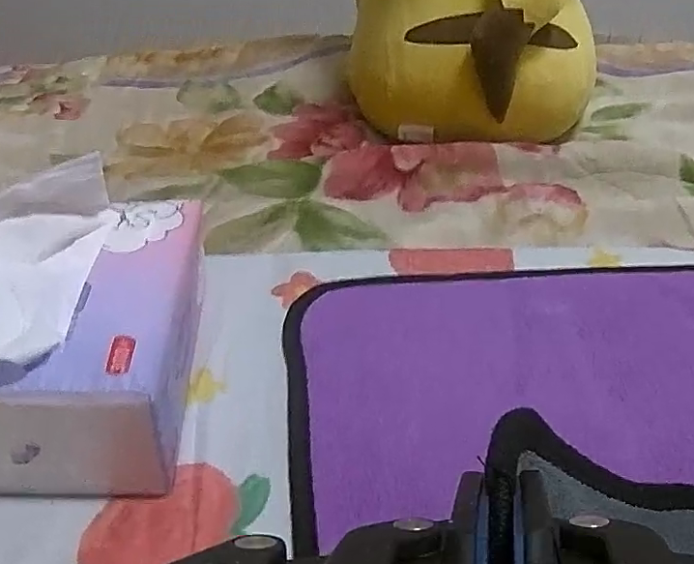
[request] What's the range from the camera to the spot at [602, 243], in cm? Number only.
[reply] 49.1
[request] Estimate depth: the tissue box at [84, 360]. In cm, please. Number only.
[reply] 26.0
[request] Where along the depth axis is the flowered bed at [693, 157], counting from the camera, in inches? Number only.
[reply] 24.4
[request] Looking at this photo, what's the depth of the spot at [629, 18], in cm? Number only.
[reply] 157.3
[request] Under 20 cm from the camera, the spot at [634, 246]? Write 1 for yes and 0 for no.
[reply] 0
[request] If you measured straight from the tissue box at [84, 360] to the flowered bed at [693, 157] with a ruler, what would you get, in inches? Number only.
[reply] 22.7
